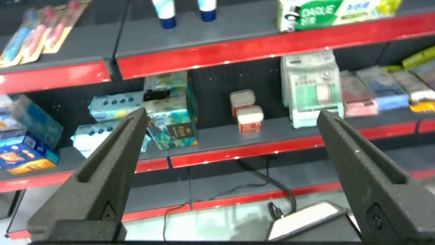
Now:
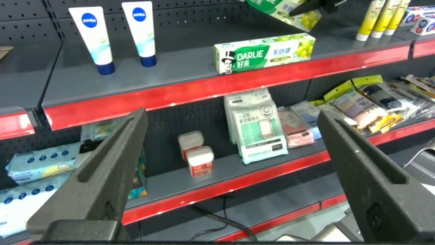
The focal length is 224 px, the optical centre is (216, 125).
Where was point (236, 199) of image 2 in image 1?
[280, 160]
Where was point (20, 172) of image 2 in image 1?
[98, 112]
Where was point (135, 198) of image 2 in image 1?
[187, 146]
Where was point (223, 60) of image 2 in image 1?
[286, 16]
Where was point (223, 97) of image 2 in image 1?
[280, 57]
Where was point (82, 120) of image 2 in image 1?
[146, 72]
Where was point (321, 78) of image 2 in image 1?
[403, 40]
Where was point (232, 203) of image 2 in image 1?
[276, 163]
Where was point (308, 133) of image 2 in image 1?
[371, 103]
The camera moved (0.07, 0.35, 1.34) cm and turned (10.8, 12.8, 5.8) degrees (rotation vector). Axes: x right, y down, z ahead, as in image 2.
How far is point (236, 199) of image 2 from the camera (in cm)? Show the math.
Same point in image 1: (280, 160)
Lens distortion: small
Without the rotation = (280, 160) rotated by (-10.8, -12.8, -5.8) degrees = (235, 199)
Parallax in x = 235 - 236 = -1 px, too small to triangulate
Depth by eye ≈ 112.9 cm
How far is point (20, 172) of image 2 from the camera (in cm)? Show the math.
Same point in image 1: (98, 112)
Lens distortion: small
Without the rotation = (98, 112) rotated by (-10.8, -12.8, -5.8) degrees = (23, 173)
Parallax in x = 23 - 20 = 3 px, too small to triangulate
Depth by eye ≈ 68.0 cm
